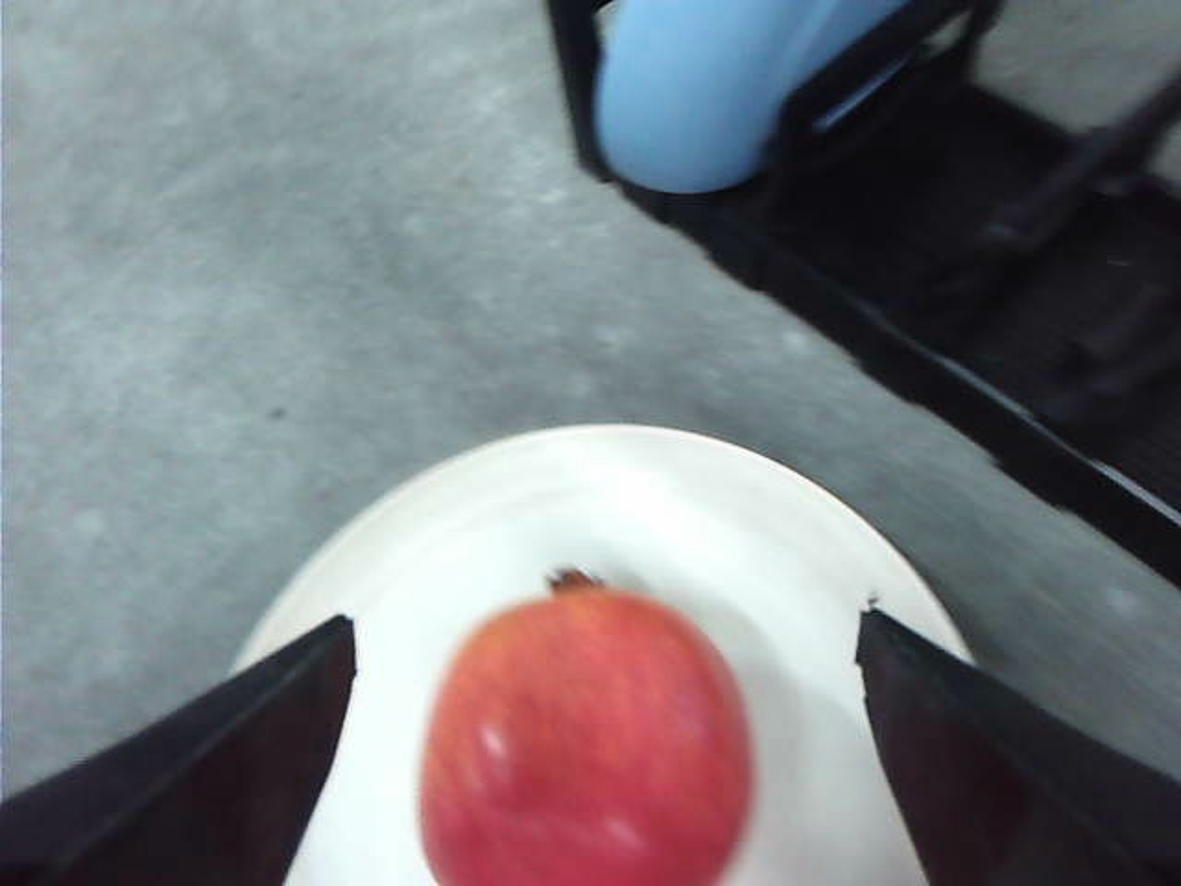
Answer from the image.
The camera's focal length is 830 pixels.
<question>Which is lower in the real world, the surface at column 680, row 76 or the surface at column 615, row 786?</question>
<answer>The one that's lower is the surface at column 615, row 786.</answer>
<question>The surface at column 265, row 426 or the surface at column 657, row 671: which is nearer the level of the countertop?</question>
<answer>Of the surface at column 265, row 426 and the surface at column 657, row 671, the surface at column 265, row 426 is lower.</answer>
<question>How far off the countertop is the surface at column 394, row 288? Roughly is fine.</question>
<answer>The surface at column 394, row 288 is 0 mm above the countertop.</answer>
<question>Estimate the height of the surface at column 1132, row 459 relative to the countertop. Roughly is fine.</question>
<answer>The surface at column 1132, row 459 is 15 mm above the countertop.</answer>
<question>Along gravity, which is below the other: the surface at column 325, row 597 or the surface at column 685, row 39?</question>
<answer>The one that's lower is the surface at column 325, row 597.</answer>
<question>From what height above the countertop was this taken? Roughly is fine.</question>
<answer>The lens's height over the countertop is 244 mm.</answer>
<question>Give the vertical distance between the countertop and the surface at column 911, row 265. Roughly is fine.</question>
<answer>Measured up from the countertop, the surface at column 911, row 265 is at 18 mm.</answer>
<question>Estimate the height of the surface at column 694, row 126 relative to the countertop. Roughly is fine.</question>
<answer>Measured up from the countertop, the surface at column 694, row 126 is at 85 mm.</answer>
